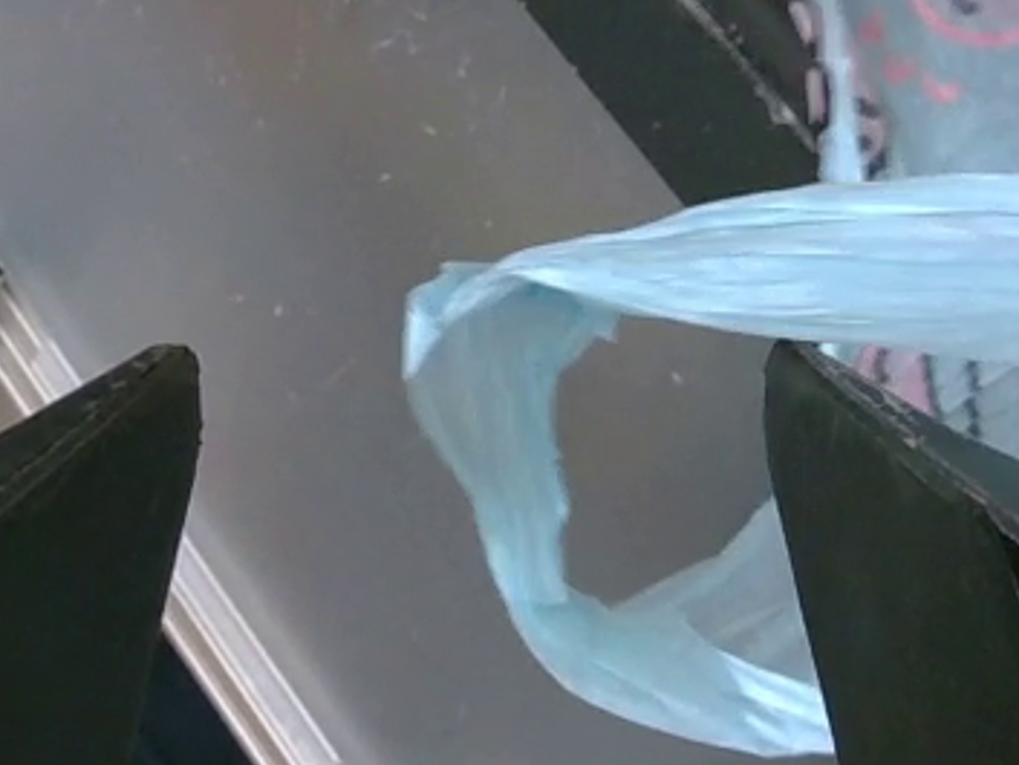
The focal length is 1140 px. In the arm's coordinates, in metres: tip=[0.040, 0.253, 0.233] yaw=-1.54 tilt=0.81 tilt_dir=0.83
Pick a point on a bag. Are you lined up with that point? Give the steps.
Bag: at (668, 659)
Spot straight below the gripper: (958, 76)
Offset right in the picture ~ 0.015 m, after correcting for the viewing angle (in raw pixels, the point is left of the landing spot)
Offset up in the picture ~ -0.064 m
Picture right, in the arm's axes = (cos(yaw), sin(yaw)) = (cos(-1.54), sin(-1.54)) = (0.031, -1.000)
Picture up, in the arm's axes = (-sin(yaw), cos(yaw)) = (1.000, 0.031)
Move = offset right * picture right + offset up * picture up = 0.015 * (0.031, -1.000) + (-0.064) * (1.000, 0.031) = (-0.064, -0.017) m
Goal = tip + move = (0.040, 0.253) + (-0.064, -0.017) = (-0.024, 0.236) m
Length of the move = sqrt((-0.064)**2 + (-0.017)**2) = 0.066 m
Lined up (within 0.02 m)? 0.066 >= 0.02, so no
